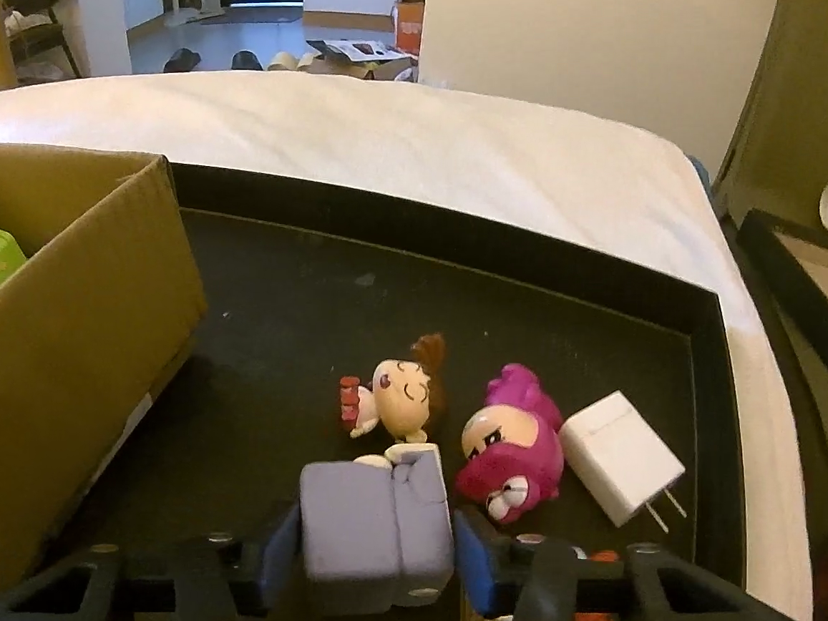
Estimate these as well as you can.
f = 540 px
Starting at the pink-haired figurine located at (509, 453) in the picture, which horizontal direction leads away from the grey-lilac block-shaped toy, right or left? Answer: right
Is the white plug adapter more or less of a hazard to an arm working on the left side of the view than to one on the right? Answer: less
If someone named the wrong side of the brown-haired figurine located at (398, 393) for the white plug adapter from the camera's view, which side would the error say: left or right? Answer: left
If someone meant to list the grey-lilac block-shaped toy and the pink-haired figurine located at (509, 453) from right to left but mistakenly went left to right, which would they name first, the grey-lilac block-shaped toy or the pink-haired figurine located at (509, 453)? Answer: the grey-lilac block-shaped toy
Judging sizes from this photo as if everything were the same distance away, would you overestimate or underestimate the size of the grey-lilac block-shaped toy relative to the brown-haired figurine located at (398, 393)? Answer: overestimate
